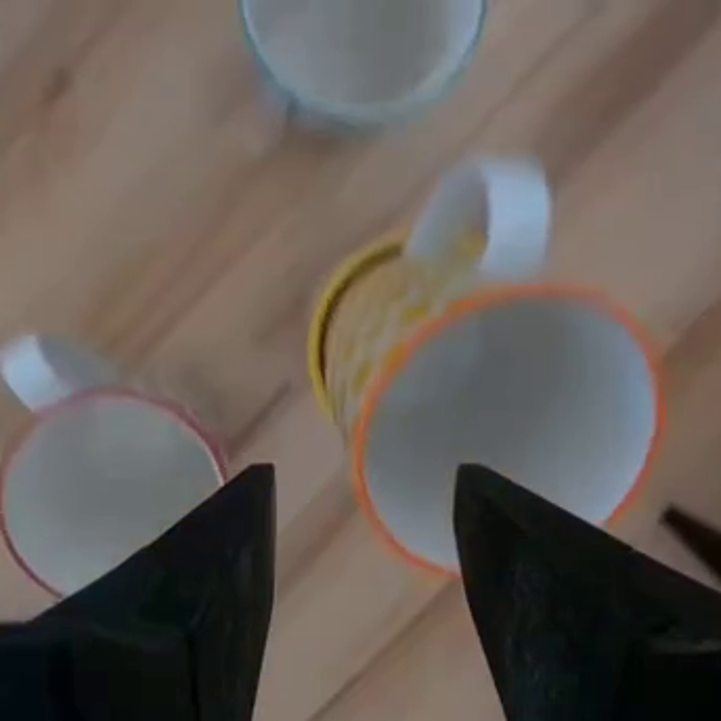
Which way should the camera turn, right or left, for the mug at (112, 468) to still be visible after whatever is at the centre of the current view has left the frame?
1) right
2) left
2)
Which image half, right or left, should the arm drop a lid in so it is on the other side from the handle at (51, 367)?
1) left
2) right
2)
